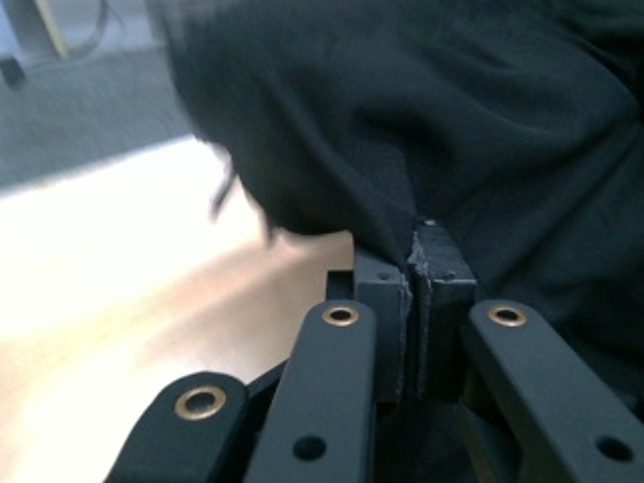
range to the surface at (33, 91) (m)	1.258
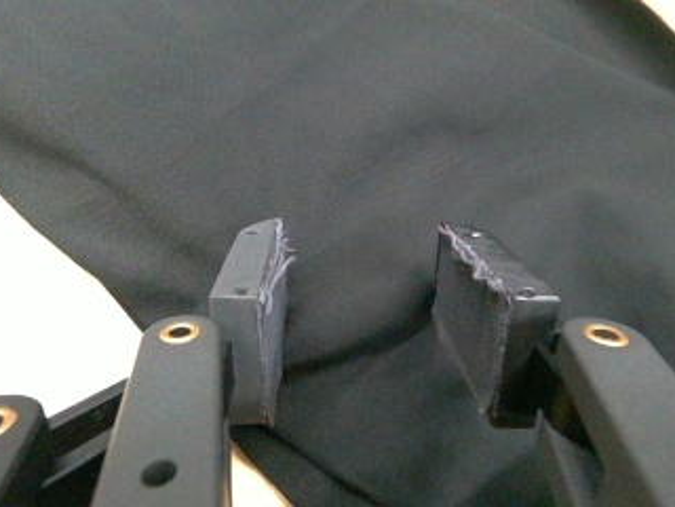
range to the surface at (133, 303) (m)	0.100
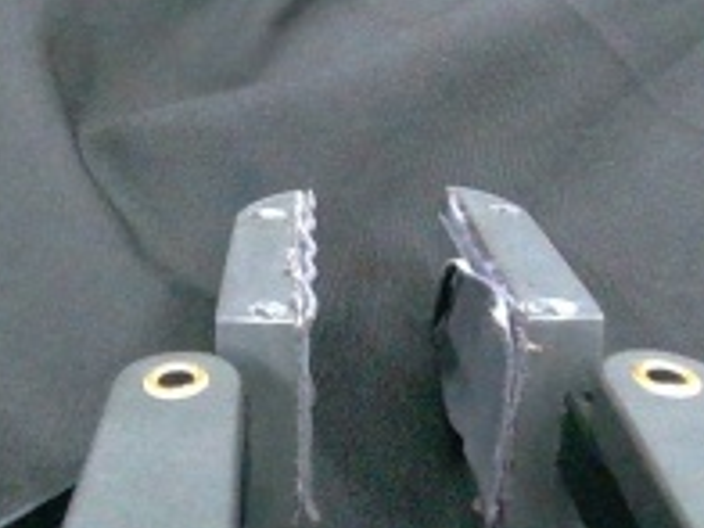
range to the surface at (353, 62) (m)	0.148
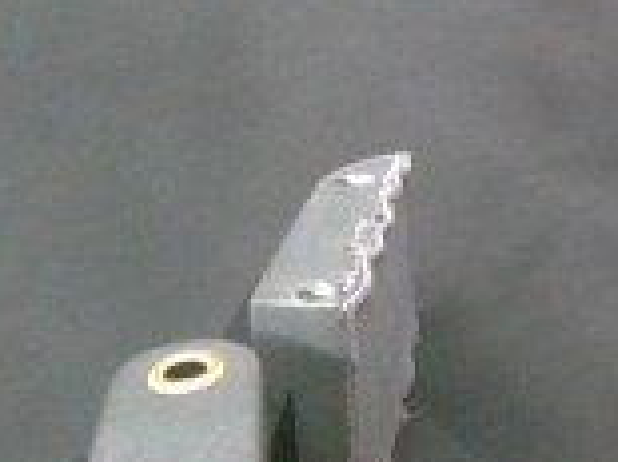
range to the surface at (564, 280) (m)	0.126
